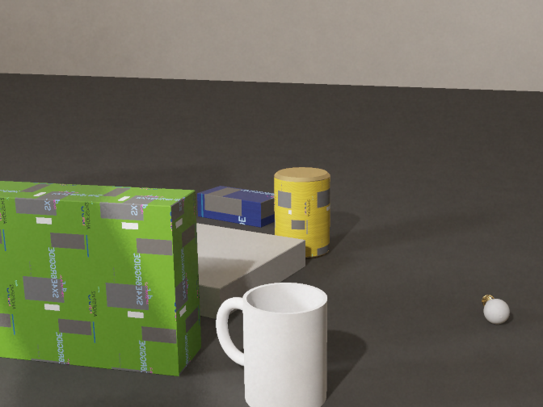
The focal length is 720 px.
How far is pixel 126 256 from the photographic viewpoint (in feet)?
2.053

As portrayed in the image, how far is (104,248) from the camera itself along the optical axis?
62.9 centimetres

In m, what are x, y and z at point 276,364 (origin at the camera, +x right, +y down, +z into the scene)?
(0.004, 0.126, 0.566)

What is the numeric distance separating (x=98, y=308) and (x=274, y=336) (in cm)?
17.7

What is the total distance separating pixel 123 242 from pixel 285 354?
17.3cm

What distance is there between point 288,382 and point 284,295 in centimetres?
8.0

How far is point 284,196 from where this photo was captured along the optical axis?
93.4cm

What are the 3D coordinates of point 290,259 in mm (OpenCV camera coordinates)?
(23, 69, 884)

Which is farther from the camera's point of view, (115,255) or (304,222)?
(304,222)

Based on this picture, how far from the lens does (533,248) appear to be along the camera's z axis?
984 millimetres

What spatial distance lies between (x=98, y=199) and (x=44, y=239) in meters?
0.064

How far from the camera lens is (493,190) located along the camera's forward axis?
131.7 centimetres

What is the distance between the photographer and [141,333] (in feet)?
2.103

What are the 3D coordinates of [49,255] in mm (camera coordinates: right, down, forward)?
(-196, 46, 644)

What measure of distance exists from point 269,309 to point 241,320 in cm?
14.6

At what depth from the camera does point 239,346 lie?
702 millimetres

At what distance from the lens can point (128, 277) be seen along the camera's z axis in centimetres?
63.0

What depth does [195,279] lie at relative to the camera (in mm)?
671

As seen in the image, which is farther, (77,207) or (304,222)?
(304,222)

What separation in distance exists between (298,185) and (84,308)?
358 mm
